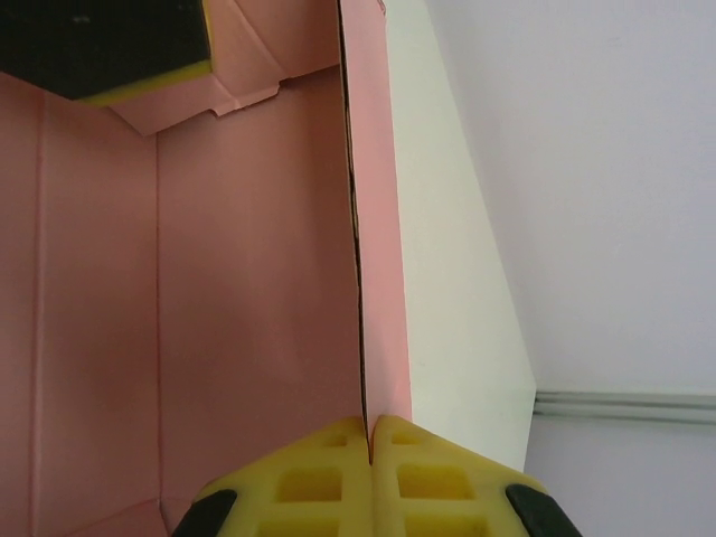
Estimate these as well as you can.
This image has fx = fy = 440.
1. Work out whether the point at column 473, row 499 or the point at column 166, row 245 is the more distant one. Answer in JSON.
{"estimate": "point at column 166, row 245"}
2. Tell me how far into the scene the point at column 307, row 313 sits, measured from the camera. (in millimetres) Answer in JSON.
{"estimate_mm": 148}
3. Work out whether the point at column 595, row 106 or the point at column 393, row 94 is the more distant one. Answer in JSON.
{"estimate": "point at column 595, row 106"}
